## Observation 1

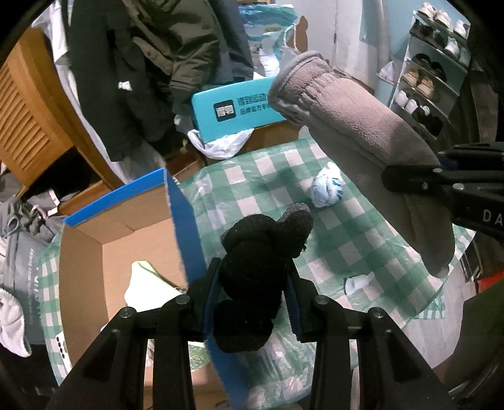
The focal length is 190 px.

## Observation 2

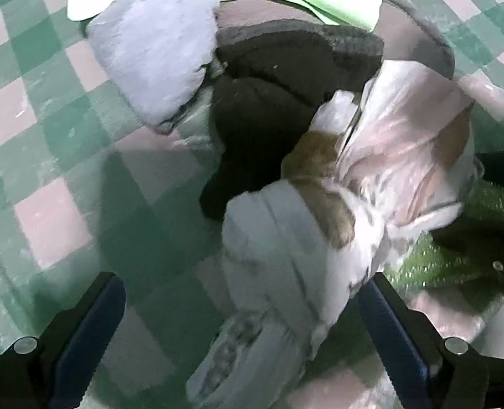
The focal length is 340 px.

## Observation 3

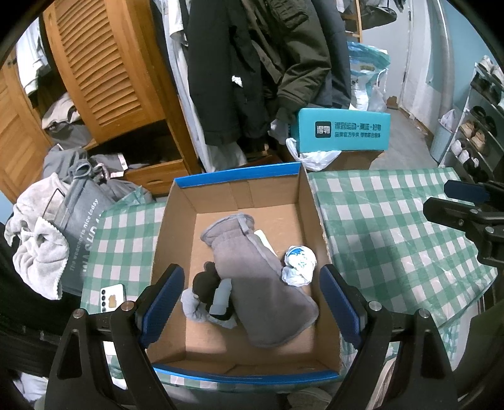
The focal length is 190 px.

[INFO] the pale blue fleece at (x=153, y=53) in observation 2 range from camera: 11.5 cm
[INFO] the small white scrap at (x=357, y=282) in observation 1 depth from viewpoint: 23.7 cm
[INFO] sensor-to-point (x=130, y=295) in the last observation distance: 32.5 cm
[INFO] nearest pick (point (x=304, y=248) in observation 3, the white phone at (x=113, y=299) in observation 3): point (x=304, y=248) in observation 3
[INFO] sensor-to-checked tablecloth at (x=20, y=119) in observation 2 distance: 14.3 cm
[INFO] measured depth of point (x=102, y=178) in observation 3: 71.1 cm
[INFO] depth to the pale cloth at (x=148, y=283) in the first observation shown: 24.0 cm
